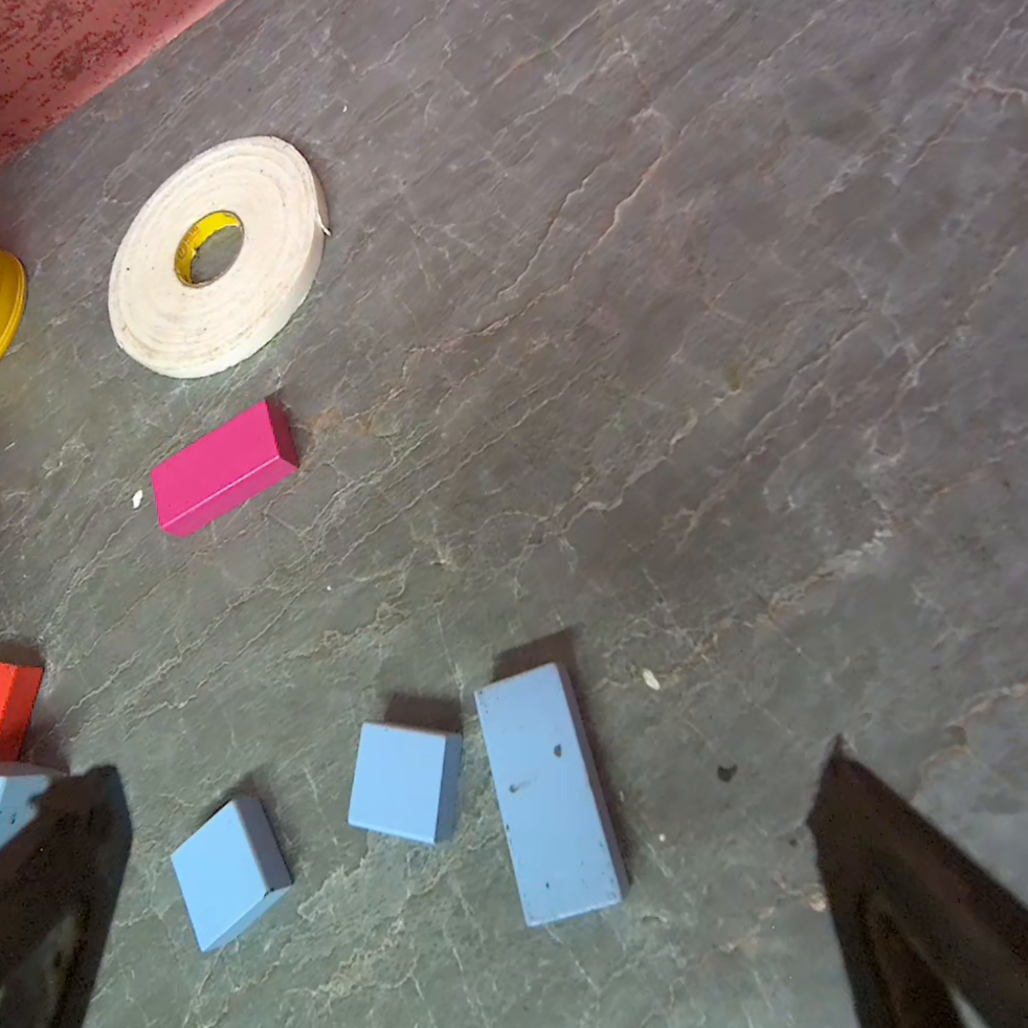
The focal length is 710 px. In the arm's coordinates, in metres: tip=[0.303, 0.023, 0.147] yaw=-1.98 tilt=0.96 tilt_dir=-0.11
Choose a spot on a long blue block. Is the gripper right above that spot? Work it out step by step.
Long blue block: at (568, 867)
Spot straight below the gripper: (640, 790)
Offset right in the picture ≈ -0.018 m
Offset up in the picture ≈ -0.018 m
Picture right, in the arm's axes = (cos(yaw), sin(yaw)) = (cos(-1.98), sin(-1.98)) = (-0.398, -0.917)
Picture up, in the arm's axes = (-sin(yaw), cos(yaw)) = (0.917, -0.398)
Move = offset right × picture right + offset up × picture up = -0.018 × (-0.398, -0.917) + (-0.018) × (0.917, -0.398) = (-0.009, 0.024) m
Target = tip + move = (0.303, 0.023) + (-0.009, 0.024) = (0.294, 0.047) m
Length of the move = √((-0.009)² + 0.024²) = 0.026 m
Lined up (within 0.02 m)? 0.026 ≥ 0.02, so no
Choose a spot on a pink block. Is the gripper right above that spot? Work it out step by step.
Pink block: at (240, 462)
Spot straight below the gripper: (640, 790)
Offset right in the picture ≈ -0.147 m
Offset up in the picture ≈ 0.110 m
Picture right, in the arm's axes = (cos(yaw), sin(yaw)) = (cos(-1.98), sin(-1.98)) = (-0.398, -0.917)
Picture up, in the arm's axes = (-sin(yaw), cos(yaw)) = (0.917, -0.398)
Move = offset right × picture right + offset up × picture up = -0.147 × (-0.398, -0.917) + 0.110 × (0.917, -0.398) = (0.159, 0.091) m
Target = tip + move = (0.303, 0.023) + (0.159, 0.091) = (0.462, 0.114) m
Length of the move = √(0.159² + 0.091²) = 0.183 m
Lined up (within 0.02 m)? 0.183 ≥ 0.02, so no
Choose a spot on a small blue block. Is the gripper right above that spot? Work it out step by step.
Small blue block: at (233, 876)
Spot straight below the gripper: (640, 790)
Offset right in the picture ≈ -0.129 m
Offset up in the picture ≈ -0.026 m
Picture right, in the arm's axes = (cos(yaw), sin(yaw)) = (cos(-1.98), sin(-1.98)) = (-0.398, -0.917)
Picture up, in the arm's axes = (-sin(yaw), cos(yaw)) = (0.917, -0.398)
Move = offset right × picture right + offset up × picture up = -0.129 × (-0.398, -0.917) + (-0.026) × (0.917, -0.398) = (0.028, 0.129) m
Target = tip + move = (0.303, 0.023) + (0.028, 0.129) = (0.331, 0.152) m
Length of the move = √(0.028² + 0.129²) = 0.132 m
Lined up (within 0.02 m)? 0.132 ≥ 0.02, so no
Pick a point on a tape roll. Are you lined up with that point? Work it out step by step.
Tape roll: at (184, 327)
Spot straight below the gripper: (640, 790)
Offset right in the picture ≈ -0.192 m
Offset up in the picture ≈ 0.179 m
Picture right, in the arm's axes = (cos(yaw), sin(yaw)) = (cos(-1.98), sin(-1.98)) = (-0.398, -0.917)
Picture up, in the arm's axes = (-sin(yaw), cos(yaw)) = (0.917, -0.398)
Move = offset right × picture right + offset up × picture up = -0.192 × (-0.398, -0.917) + 0.179 × (0.917, -0.398) = (0.241, 0.105) m
Target = tip + move = (0.303, 0.023) + (0.241, 0.105) = (0.544, 0.128) m
Length of the move = √(0.241² + 0.105²) = 0.263 m
Lined up (within 0.02 m)? 0.263 ≥ 0.02, so no
